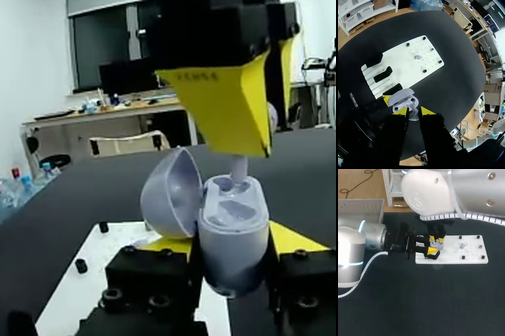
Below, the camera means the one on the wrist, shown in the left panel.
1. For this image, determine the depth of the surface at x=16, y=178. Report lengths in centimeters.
178.9 cm
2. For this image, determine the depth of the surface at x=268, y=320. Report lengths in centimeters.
18.2 cm
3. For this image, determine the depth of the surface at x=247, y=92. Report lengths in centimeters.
6.4 cm
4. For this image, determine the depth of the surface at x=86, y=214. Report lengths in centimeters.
41.1 cm
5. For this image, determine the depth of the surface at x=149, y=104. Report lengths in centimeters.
225.3 cm
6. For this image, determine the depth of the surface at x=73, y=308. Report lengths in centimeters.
22.0 cm
